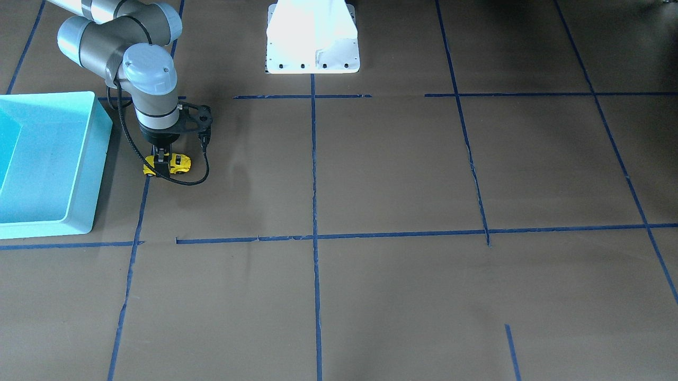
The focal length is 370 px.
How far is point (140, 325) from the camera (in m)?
0.747
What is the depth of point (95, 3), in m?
0.685
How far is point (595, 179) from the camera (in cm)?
92.5
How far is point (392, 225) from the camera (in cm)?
85.2
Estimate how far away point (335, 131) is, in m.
0.954
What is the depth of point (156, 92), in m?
0.611
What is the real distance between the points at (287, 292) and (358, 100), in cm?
53.8
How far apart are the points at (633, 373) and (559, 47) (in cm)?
89.8
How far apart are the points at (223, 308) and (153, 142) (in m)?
0.370
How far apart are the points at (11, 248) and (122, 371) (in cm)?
37.4
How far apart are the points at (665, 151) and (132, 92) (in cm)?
126.4
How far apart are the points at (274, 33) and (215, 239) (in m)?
0.618
